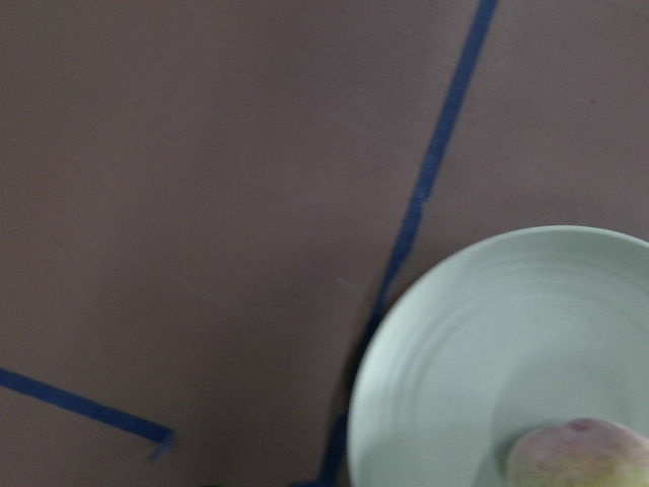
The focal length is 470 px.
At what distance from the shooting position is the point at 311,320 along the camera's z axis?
272mm

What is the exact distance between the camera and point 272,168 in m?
0.27

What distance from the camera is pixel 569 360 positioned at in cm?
26.2

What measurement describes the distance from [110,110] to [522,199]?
0.808 ft

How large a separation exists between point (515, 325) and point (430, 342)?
1.93 inches

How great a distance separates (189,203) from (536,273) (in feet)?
0.66

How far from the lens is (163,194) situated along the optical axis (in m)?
0.27

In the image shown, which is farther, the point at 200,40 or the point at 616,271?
the point at 200,40

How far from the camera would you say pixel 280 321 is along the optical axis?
0.892ft

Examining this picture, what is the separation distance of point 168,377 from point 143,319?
37 mm

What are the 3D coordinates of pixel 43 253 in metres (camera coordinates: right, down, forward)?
(-0.165, 0.007, 0.273)

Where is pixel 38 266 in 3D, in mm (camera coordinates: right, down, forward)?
(-168, 14, 273)

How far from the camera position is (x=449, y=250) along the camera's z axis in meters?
0.27

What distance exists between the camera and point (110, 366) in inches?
10.69

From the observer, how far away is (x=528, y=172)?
273 millimetres

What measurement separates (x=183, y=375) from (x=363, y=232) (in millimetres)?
133

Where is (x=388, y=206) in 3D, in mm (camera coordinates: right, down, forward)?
(37, -21, 273)

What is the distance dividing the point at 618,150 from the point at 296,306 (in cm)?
20.8

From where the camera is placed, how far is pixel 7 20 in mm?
275

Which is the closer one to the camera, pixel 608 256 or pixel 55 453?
pixel 608 256

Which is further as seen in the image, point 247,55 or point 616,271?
point 247,55
